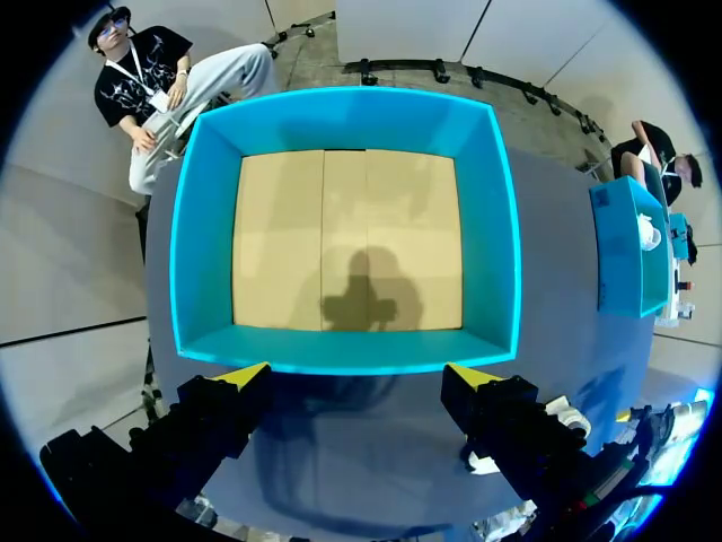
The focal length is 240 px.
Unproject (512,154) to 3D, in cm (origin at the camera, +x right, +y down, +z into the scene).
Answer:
(29.8, -23.8, 34.7)

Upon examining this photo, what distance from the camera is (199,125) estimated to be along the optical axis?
20.5 centimetres

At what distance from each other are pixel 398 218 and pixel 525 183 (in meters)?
0.272

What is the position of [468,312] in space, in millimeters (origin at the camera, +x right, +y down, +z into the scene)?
(160, 52, 320)

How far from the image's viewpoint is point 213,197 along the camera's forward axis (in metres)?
0.273

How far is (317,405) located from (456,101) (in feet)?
1.543

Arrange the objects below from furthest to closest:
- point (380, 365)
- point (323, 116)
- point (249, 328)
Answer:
point (249, 328), point (323, 116), point (380, 365)

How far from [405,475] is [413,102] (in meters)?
0.611

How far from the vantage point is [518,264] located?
0.205 metres

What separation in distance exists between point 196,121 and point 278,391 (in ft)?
1.370

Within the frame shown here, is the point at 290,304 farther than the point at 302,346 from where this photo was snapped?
Yes

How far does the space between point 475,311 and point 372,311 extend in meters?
0.146

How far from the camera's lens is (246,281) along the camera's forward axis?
338 mm

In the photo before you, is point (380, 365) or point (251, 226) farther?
point (251, 226)

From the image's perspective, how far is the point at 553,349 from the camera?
0.347 m

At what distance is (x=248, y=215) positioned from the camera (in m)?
0.336

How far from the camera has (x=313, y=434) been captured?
34.3 cm

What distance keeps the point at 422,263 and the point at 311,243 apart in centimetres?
16.3

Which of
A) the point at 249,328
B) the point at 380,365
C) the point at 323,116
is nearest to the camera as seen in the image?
the point at 380,365

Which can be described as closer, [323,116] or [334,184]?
[323,116]

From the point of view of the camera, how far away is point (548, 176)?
13.66 inches

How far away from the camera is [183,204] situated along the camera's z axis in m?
0.211

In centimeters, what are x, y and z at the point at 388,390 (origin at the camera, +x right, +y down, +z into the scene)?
(4.7, 17.8, 34.4)
